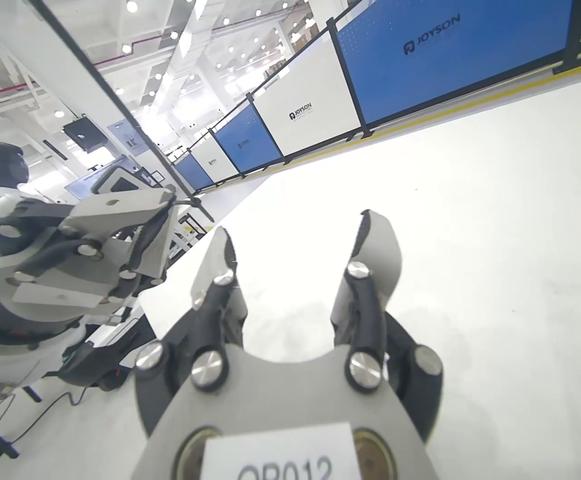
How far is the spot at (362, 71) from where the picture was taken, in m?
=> Roughly 2.05 m.
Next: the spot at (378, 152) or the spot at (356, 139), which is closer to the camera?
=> The spot at (378, 152).
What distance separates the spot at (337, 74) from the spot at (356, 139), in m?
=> Roughly 0.71 m.
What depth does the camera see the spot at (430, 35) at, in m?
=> Roughly 1.66 m.
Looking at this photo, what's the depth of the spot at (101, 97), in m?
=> Roughly 4.20 m.
